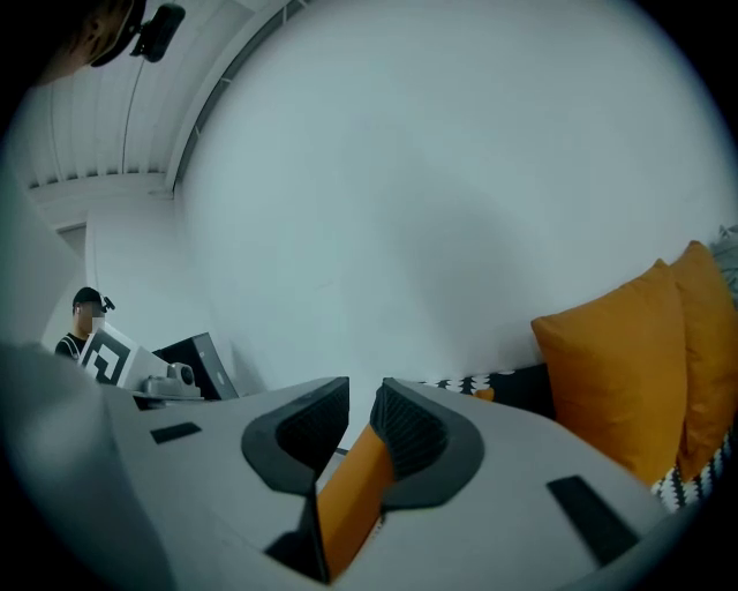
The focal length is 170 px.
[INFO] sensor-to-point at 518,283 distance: 32 cm
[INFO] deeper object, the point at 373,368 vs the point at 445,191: the point at 373,368
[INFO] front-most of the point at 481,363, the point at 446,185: the point at 446,185
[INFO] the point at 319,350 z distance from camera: 63 cm
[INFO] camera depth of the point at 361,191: 42 cm
